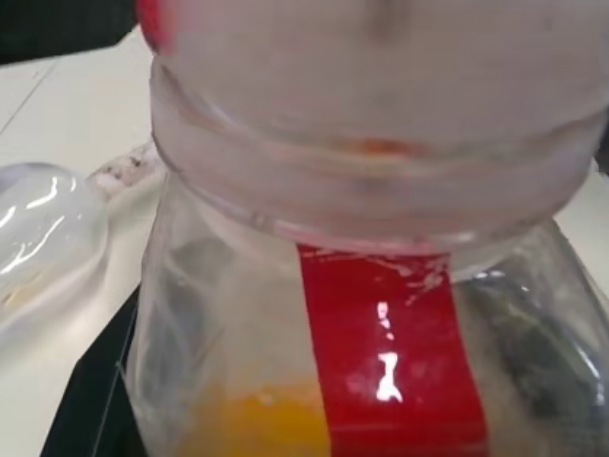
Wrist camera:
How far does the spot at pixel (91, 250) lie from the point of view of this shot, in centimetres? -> Approx. 25 centimetres
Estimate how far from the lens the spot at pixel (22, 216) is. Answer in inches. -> Approx. 9 inches
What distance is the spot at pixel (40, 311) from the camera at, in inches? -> Approx. 10 inches
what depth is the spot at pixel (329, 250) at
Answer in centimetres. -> Approx. 6 centimetres
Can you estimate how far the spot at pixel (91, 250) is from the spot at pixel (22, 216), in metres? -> Approx. 0.03 metres
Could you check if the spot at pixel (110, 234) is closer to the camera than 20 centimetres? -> No
